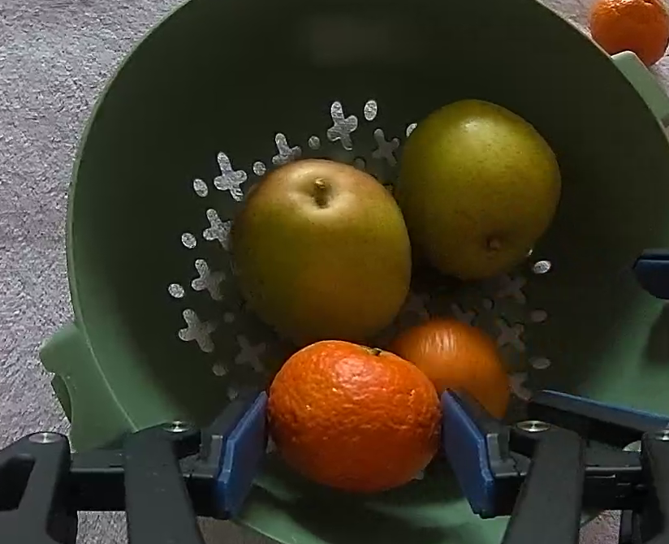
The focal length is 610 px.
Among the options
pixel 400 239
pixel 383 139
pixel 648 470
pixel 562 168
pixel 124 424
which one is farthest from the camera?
pixel 383 139

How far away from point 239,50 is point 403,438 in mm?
141

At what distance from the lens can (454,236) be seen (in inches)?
7.99

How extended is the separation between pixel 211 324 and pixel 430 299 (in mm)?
85

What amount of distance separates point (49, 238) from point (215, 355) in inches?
3.23

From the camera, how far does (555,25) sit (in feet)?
0.65

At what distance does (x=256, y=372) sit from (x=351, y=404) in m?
0.09

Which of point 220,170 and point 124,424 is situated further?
point 220,170

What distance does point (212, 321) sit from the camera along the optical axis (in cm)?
22.1

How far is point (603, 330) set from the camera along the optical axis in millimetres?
206

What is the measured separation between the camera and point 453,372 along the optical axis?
0.593 feet

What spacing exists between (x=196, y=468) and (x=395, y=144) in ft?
0.60

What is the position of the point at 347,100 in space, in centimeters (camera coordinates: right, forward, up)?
(0.5, 24.7, 7.2)

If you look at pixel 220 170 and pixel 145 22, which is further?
pixel 145 22

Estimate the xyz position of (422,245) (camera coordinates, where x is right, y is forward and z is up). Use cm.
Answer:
(3.1, 21.3, 0.9)

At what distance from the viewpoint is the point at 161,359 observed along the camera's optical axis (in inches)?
7.40

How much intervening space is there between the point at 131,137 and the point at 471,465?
0.445 ft

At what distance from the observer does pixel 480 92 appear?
0.748 ft

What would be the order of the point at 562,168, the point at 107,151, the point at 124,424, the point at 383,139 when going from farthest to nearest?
the point at 383,139
the point at 562,168
the point at 107,151
the point at 124,424

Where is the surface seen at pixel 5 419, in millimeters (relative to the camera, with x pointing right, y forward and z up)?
(-124, 200, -56)

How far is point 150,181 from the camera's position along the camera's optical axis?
0.19m

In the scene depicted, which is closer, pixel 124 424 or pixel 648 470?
pixel 648 470

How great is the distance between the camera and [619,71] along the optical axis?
0.19 meters
